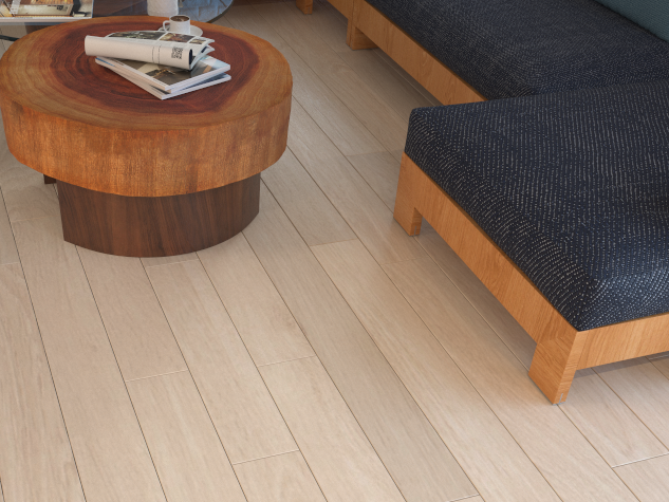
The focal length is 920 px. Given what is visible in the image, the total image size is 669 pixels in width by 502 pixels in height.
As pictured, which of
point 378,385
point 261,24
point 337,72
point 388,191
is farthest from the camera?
point 261,24

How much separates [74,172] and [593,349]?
59.5 inches

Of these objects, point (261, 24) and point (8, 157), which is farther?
point (261, 24)

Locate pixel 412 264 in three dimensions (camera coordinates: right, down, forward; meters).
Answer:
(0.24, 0.05, 2.95)

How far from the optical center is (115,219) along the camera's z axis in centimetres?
280

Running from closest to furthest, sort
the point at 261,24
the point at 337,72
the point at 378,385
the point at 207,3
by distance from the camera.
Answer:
1. the point at 378,385
2. the point at 207,3
3. the point at 337,72
4. the point at 261,24

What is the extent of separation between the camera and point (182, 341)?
2532mm

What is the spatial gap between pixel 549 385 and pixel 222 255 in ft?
3.57

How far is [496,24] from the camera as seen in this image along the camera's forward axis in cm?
353

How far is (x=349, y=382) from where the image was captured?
2440 mm

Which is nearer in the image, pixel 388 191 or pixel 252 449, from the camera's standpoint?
pixel 252 449

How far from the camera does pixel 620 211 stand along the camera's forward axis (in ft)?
8.03

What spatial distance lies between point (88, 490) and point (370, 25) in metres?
2.76

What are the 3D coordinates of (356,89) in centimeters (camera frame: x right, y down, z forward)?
(9, -66, 408)

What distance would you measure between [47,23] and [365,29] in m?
1.50

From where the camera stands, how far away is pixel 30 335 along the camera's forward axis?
2.50m

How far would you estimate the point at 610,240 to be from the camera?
234 cm

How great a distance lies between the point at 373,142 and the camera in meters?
3.67

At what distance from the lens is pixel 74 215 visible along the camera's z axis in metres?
2.84

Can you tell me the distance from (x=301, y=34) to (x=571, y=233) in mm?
2502

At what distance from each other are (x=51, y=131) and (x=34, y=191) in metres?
0.57

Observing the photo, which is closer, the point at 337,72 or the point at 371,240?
the point at 371,240

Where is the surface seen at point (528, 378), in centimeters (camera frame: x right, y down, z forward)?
(52, 34, 251)
